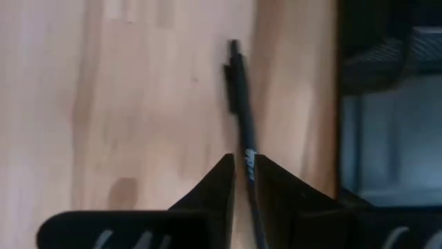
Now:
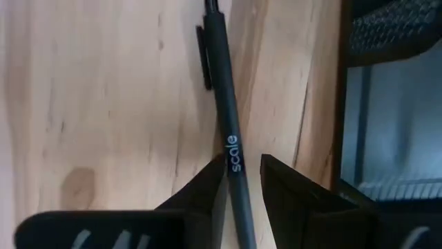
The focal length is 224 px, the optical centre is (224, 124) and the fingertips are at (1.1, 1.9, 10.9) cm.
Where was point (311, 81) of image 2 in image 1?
[314, 107]
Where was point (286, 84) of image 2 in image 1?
[294, 109]
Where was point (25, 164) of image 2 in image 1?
[82, 173]
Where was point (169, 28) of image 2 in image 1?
[201, 66]
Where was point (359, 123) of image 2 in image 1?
[355, 142]
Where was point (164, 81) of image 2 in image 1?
[196, 108]
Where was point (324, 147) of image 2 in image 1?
[326, 161]
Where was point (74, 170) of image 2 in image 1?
[120, 179]
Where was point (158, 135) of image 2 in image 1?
[190, 152]
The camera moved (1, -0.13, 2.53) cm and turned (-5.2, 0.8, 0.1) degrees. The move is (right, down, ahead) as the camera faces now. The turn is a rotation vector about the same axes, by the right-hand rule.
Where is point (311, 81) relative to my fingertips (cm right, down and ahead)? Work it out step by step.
In image 1: (314, 107)
Lens distortion: small
Corrected for the turn = (314, 107) rotated by (5.2, -0.8, -0.1) degrees = (311, 86)
Shift in y = 86 - 81 = 5 px, too small to triangulate
Depth ≈ 11.2 cm
Right of the camera = (x - centre x) · depth / focal length = (311 - 224) · 11.2 / 224 = 4.3 cm
Down from the camera = (y - centre y) · depth / focal length = (81 - 124) · 11.2 / 224 = -2.1 cm
Offset = (right, down, depth) - fingertips = (4.3, -2.1, 11.2) - (1.1, 1.9, 10.9) = (3.2, -4.0, 0.3) cm
Between the fingers? no
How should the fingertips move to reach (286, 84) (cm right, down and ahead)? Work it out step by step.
In image 1: (294, 109)
Lens distortion: small
Corrected for the turn = (294, 109) rotated by (5.2, -0.8, -0.1) degrees = (291, 88)
Shift in x = 291 - 286 = 5 px, too small to triangulate
Depth ≈ 11.1 cm
Right of the camera = (x - centre x) · depth / focal length = (286 - 224) · 11.1 / 224 = 3.1 cm
Down from the camera = (y - centre y) · depth / focal length = (84 - 124) · 11.1 / 224 = -2.0 cm
Offset = (right, down, depth) - fingertips = (3.1, -2.0, 11.1) - (1.1, 1.9, 10.9) = (2.0, -3.9, 0.2) cm
Between the fingers? no
